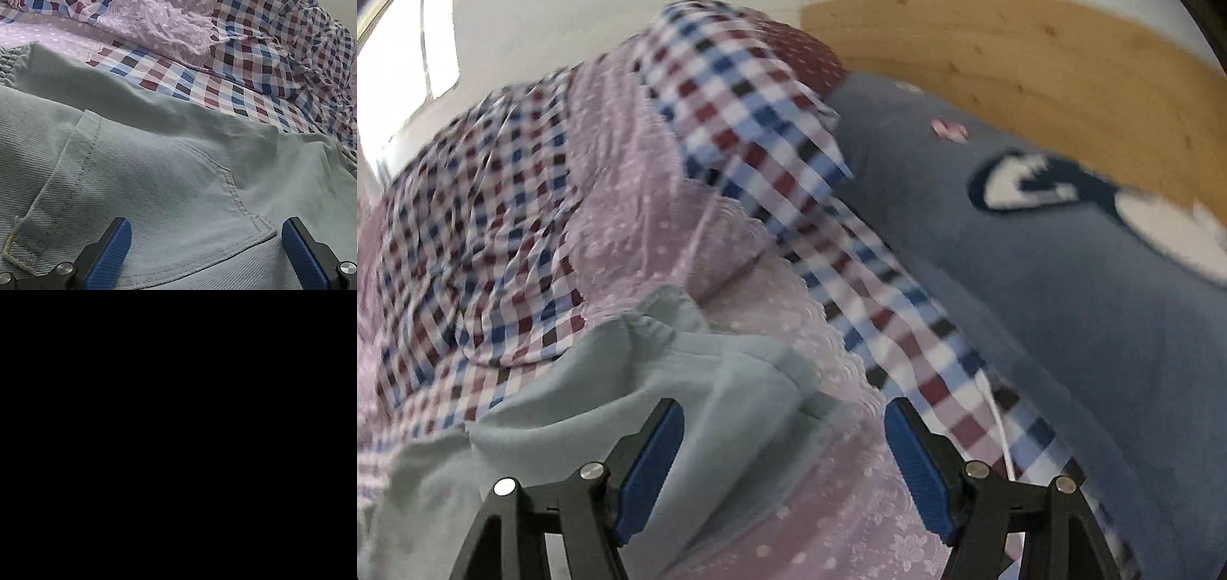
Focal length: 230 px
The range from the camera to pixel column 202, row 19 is 51 cm.
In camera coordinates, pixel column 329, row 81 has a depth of 61 cm.
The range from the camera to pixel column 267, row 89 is 50 cm.
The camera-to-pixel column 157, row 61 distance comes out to 40 cm.
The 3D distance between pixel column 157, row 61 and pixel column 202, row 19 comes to 21 cm.
